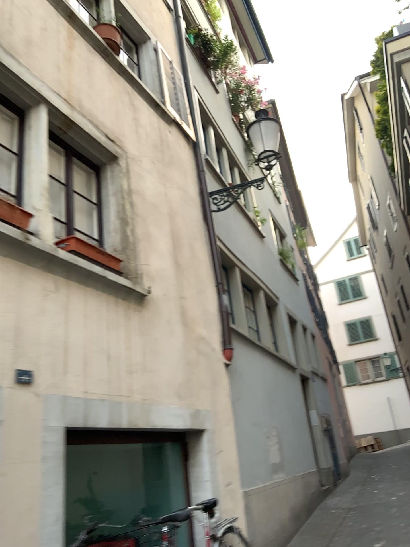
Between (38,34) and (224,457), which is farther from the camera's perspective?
(224,457)

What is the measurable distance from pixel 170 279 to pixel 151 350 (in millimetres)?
879

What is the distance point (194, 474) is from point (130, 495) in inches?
24.2

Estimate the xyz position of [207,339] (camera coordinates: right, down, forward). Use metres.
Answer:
(0.01, 0.71, 4.84)

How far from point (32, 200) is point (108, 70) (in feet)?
7.28

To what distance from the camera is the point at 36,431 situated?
256cm

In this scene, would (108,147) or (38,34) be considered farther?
(108,147)

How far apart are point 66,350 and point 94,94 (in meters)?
2.55

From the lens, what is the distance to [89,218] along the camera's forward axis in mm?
4031

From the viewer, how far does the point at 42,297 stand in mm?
2895

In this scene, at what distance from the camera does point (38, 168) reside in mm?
3309

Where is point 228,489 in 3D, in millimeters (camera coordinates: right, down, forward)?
(209, 2000, 4219)

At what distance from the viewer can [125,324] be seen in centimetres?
362

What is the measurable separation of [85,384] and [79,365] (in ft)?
0.45

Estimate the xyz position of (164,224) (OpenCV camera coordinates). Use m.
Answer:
(-0.43, -0.50, 4.77)

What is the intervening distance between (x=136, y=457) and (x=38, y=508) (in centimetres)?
192

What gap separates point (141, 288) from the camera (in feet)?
12.7

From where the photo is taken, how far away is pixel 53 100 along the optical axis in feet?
11.7

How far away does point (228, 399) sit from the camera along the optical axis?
486 centimetres

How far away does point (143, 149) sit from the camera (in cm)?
494
